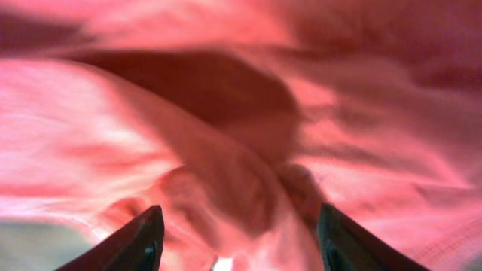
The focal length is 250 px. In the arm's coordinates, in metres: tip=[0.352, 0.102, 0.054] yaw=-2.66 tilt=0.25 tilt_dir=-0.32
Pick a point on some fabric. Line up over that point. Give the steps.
Fabric: pixel (203, 108)
Spot straight below the gripper: (256, 166)
Gap right in the image ≈ -0.035 m
Gap up in the image ≈ 0.035 m
Image right, in the arm's axes = (cos(yaw), sin(yaw)) = (cos(-2.66), sin(-2.66)) = (-0.886, -0.463)
Image up, in the arm's axes = (-sin(yaw), cos(yaw)) = (0.463, -0.886)
Move = gap right · image right + gap up · image up = -0.035 · (-0.886, -0.463) + 0.035 · (0.463, -0.886) = (0.047, -0.015) m
Goal = tip + move = (0.352, 0.102) + (0.047, -0.015) = (0.399, 0.087) m
Length of the move = √(0.047² + (-0.015)²) = 0.049 m
Lined up to begin with (within 0.02 m)? 0.049 ≥ 0.02, so no
